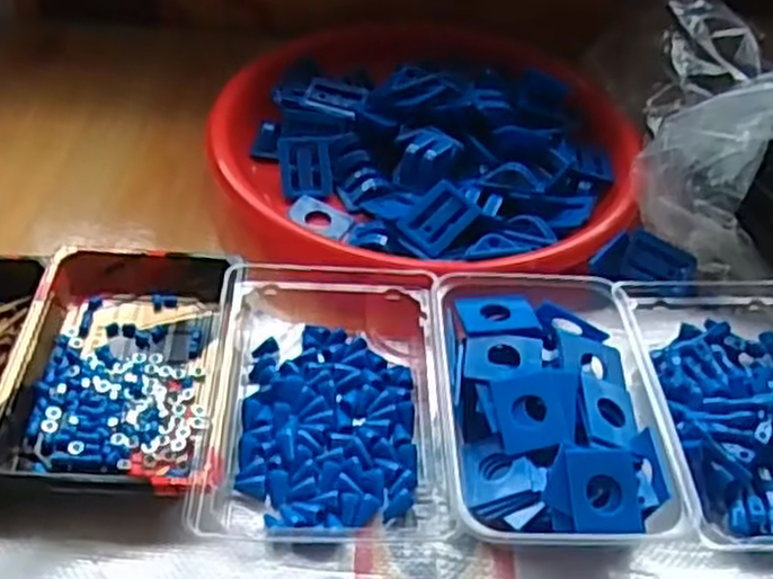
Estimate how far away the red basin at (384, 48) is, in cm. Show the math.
Endpoints: (206, 148), (641, 148)
Actual size ≈ 31.2 cm
Apparent size = 641 − 206 = 435 px
Focal length ≈ 860 px
Depth = focal length × actual size ÷ apparent size = 860 × 31.2 ÷ 435 = 61.7 cm
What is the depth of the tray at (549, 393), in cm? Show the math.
Endpoints: (563, 277), (563, 544)
Actual size ≈ 13.8 cm
Apparent size = 544 − 277 = 267 px
Depth = focal length × actual size ÷ apparent size = 860 × 13.8 ÷ 267 = 44.4 cm
